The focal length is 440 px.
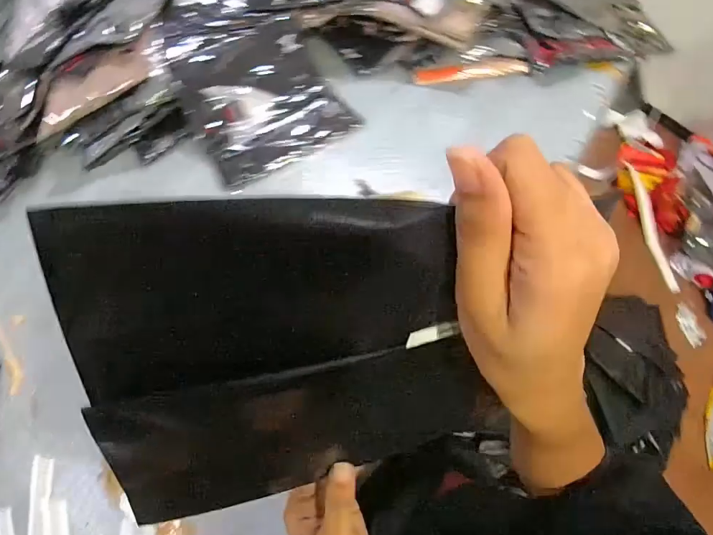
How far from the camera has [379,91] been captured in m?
0.618

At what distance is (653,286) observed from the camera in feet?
3.661

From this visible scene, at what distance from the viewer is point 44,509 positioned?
37.3cm

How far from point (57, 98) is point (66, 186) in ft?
0.505

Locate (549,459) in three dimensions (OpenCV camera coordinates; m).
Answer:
(0.139, 0.132, 0.270)

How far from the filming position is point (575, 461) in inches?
10.59

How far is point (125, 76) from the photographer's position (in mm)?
527

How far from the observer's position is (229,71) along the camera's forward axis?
0.584 meters

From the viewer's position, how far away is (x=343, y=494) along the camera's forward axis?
0.233 metres

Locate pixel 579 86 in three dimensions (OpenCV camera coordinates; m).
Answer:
(0.353, -0.292, 0.593)

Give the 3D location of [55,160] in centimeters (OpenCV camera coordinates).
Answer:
(-50.4, -19.6, 60.8)

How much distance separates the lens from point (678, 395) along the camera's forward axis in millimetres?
843

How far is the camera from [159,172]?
580 mm
